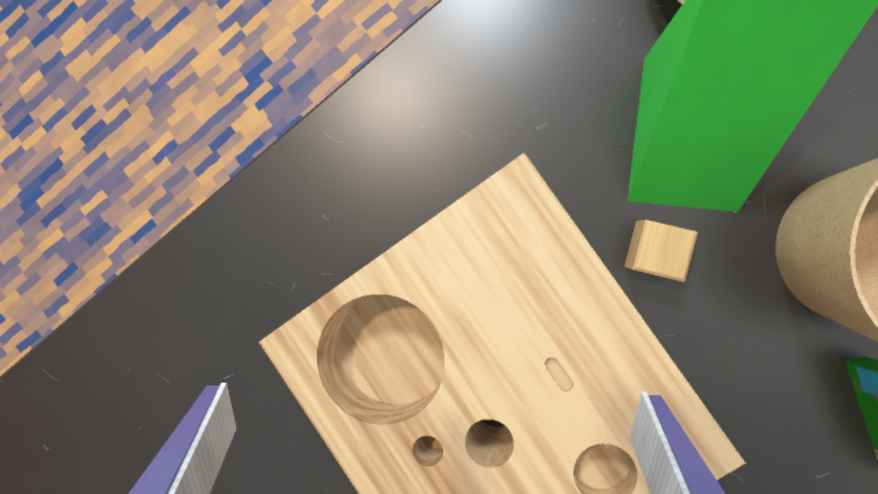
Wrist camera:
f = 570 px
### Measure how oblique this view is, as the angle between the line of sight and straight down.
8°

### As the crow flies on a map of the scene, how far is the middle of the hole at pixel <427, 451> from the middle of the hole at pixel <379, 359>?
4.1 centimeters

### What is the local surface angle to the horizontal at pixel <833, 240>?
85°

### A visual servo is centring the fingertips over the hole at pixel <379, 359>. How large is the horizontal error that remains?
4.2 centimeters

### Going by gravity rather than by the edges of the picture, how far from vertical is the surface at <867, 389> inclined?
0°

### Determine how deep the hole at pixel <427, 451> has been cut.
1.9 centimeters

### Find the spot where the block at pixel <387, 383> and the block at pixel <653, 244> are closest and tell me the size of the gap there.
1.1 centimeters

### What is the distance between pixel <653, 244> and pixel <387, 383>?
13.0 centimeters

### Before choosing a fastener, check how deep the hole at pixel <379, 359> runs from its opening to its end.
2.8 centimeters

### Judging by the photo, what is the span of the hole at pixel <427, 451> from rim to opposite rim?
1.2 centimeters

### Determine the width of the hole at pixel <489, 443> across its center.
1.9 centimeters

